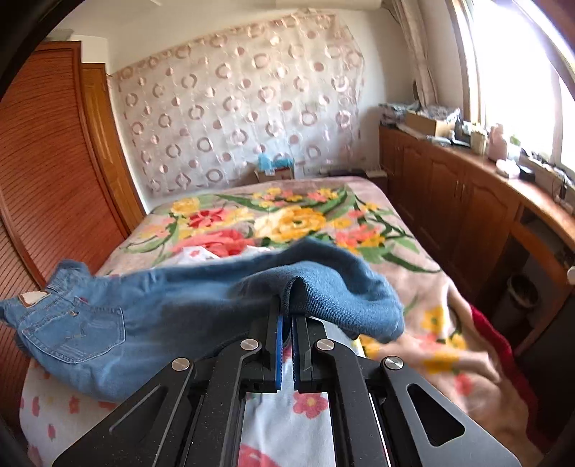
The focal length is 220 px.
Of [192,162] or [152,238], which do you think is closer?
[152,238]

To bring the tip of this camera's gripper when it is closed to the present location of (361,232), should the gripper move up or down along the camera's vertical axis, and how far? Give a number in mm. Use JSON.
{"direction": "up", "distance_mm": 95}

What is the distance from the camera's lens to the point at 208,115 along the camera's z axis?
5.497 ft

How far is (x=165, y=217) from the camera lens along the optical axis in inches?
49.06

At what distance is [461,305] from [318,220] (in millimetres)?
683

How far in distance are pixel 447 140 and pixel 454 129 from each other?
15.8 centimetres

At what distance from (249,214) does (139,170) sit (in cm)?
165.3

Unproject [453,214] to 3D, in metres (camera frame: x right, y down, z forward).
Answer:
(0.961, -0.191, 1.053)

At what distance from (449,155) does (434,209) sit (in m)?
0.393

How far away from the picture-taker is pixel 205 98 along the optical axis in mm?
1584

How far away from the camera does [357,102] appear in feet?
5.228

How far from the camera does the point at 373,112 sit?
1.640 m

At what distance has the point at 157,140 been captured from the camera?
175.9cm

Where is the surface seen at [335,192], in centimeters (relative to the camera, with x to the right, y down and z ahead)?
(27.1, -30.2, 122.7)

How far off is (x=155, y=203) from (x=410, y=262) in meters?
2.380

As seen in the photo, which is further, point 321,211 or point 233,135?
point 233,135

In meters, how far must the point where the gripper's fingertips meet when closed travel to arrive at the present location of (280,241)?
0.772

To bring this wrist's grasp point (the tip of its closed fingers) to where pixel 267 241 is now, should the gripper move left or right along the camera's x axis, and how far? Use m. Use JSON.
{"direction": "left", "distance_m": 0.073}

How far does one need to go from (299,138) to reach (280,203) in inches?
38.12

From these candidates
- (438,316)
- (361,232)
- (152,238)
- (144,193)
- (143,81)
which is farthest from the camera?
(144,193)

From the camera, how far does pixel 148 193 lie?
207.4 cm

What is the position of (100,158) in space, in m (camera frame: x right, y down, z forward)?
(-1.127, -0.541, 0.979)

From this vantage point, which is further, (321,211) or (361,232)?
(321,211)

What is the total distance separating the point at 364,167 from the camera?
6.296 ft

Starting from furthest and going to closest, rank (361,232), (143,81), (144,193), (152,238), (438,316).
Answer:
(144,193), (143,81), (152,238), (361,232), (438,316)

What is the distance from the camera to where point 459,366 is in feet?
1.133

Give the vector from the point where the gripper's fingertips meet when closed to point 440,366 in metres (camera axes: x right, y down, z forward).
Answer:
(0.335, 0.223, 0.238)
